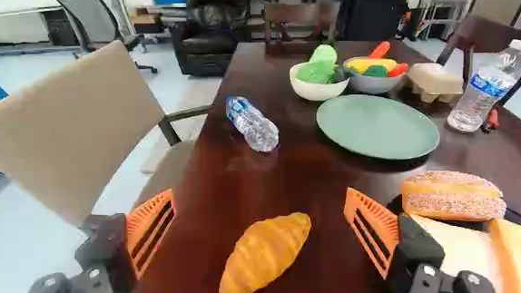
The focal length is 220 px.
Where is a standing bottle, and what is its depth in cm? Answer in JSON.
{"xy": [490, 86], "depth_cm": 41.5}
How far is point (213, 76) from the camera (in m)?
2.591
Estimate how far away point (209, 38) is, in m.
2.314
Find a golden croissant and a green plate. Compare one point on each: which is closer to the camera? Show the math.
Golden croissant: at (264, 258), depth ≈ 24.0 cm
Green plate: at (379, 125), depth ≈ 49.8 cm
Compare the depths: 24.0 < 49.8
Closer: golden croissant
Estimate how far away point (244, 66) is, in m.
0.809
